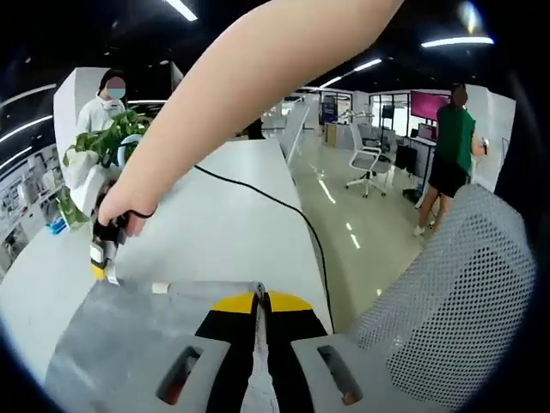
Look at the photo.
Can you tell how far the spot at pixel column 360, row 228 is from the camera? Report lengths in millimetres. 1582mm
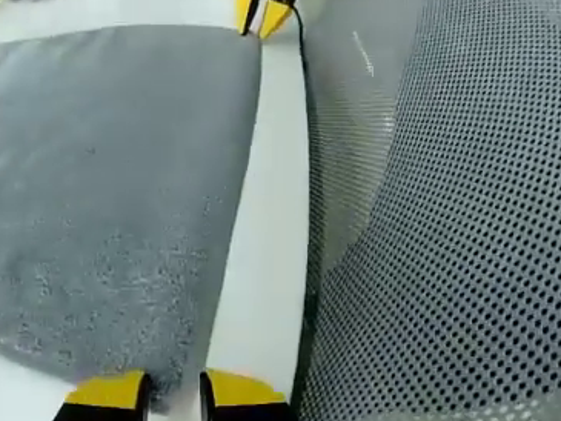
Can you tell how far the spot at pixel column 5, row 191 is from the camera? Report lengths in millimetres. 153mm
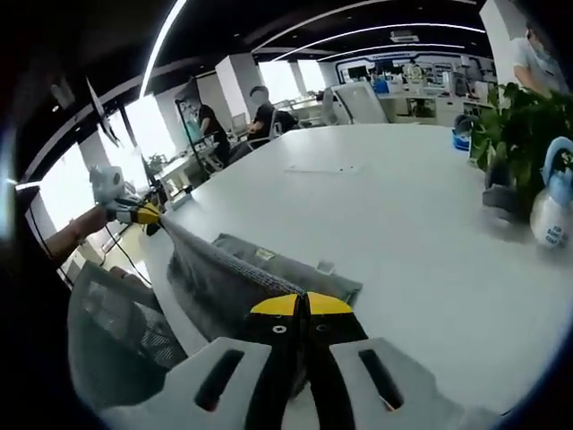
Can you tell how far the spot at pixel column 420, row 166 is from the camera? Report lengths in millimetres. 454mm
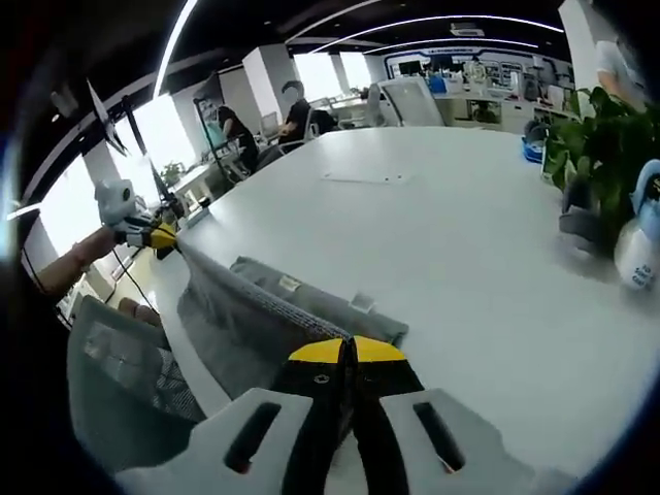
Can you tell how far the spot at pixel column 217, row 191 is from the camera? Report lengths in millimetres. 2441mm
